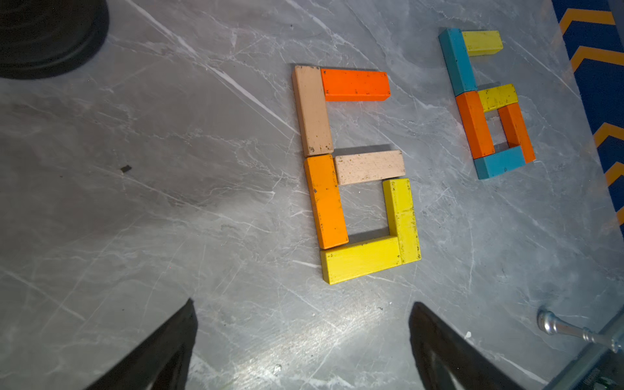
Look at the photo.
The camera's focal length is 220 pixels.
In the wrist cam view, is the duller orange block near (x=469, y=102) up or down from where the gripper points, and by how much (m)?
0.055m up
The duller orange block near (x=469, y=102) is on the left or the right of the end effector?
right
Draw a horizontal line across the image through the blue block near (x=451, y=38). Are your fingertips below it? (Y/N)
Y
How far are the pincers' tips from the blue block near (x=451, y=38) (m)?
0.400m
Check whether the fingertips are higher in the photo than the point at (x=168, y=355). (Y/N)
Y
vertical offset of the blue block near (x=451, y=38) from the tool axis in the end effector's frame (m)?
0.131m up
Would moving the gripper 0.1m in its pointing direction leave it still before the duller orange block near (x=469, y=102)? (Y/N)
Y
